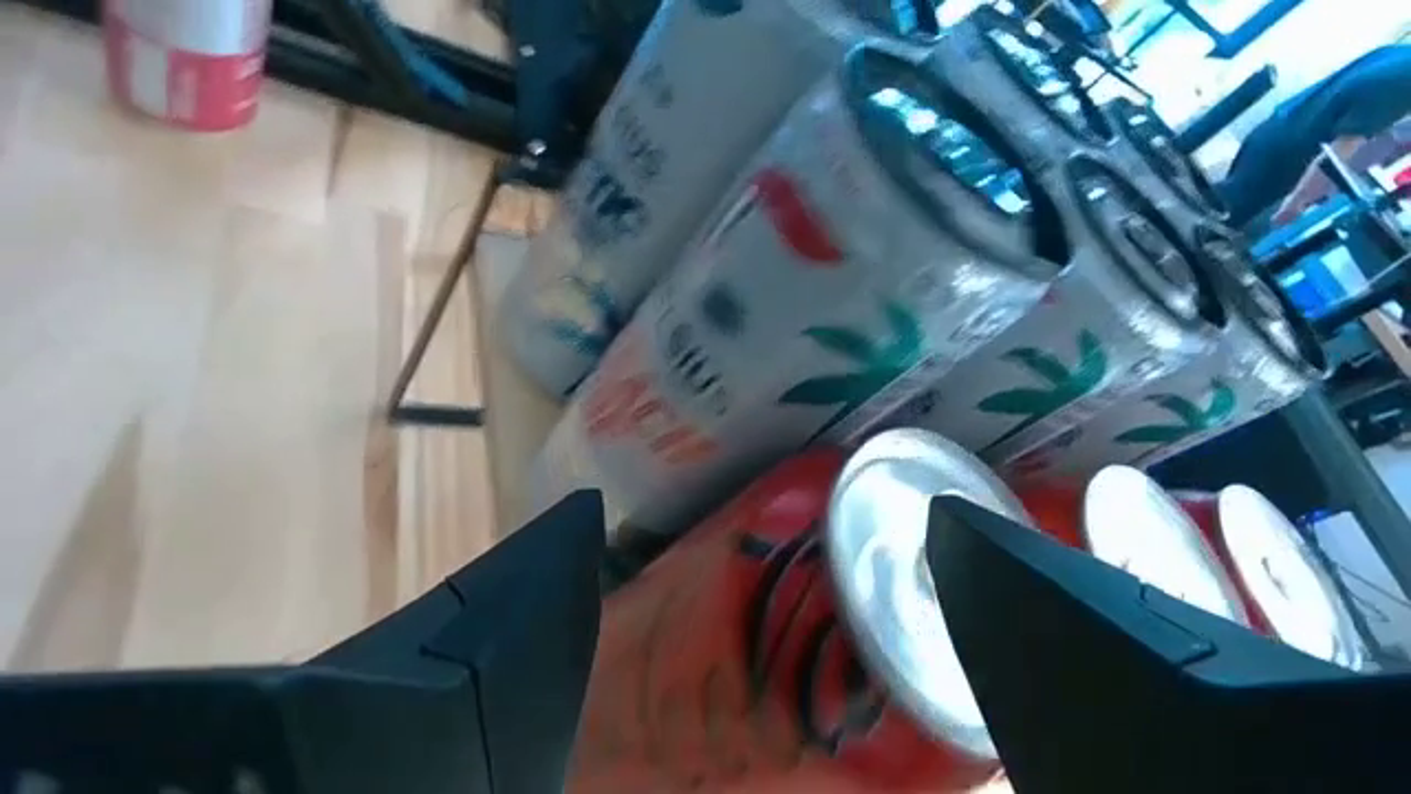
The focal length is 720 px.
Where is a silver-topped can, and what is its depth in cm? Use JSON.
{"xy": [1125, 323], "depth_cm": 15.1}
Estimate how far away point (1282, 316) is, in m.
0.203
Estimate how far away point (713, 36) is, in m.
0.149
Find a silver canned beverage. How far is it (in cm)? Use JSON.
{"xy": [878, 250], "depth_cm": 11.1}
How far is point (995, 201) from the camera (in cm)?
12.2
